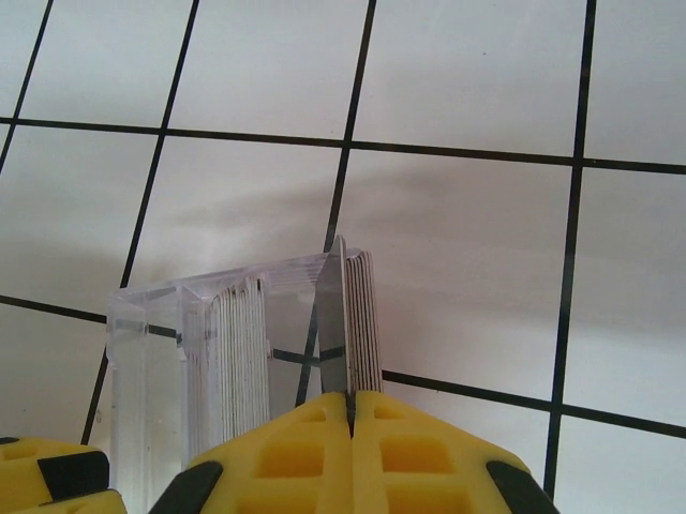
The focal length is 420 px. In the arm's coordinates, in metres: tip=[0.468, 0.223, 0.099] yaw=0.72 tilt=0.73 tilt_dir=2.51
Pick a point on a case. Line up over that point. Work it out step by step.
Case: pixel (150, 353)
Spot straight below the gripper: (390, 394)
Offset right in the picture ≈ -0.111 m
Offset up in the picture ≈ 0.019 m
Picture right, in the arm's axes = (cos(yaw), sin(yaw)) = (cos(0.72), sin(0.72)) = (0.752, 0.659)
Picture up, in the arm's axes = (-sin(yaw), cos(yaw)) = (-0.659, 0.752)
Move = offset right × picture right + offset up × picture up = -0.111 × (0.752, 0.659) + 0.019 × (-0.659, 0.752) = (-0.096, -0.059) m
Goal = tip + move = (0.468, 0.223) + (-0.096, -0.059) = (0.372, 0.164) m
Length of the move = √((-0.096)² + (-0.059)²) = 0.113 m
Lined up before moving (within 0.02 m)? 0.113 ≥ 0.02, so no
